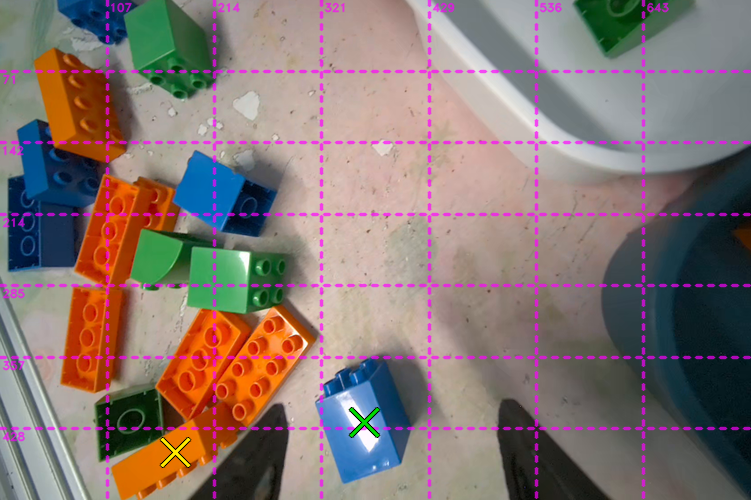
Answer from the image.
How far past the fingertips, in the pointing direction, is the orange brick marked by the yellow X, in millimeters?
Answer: The orange brick marked by the yellow X is 40 mm ahead.
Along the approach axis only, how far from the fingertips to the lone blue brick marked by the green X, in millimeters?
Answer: The lone blue brick marked by the green X: 34 mm.
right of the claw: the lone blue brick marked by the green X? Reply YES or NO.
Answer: NO.
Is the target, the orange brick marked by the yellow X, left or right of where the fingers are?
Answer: Left for the orange brick marked by the yellow X.
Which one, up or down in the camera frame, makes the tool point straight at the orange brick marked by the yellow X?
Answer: I'd say down.
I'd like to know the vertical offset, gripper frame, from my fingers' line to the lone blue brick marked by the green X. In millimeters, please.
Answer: Moving 51 mm down aligns it.
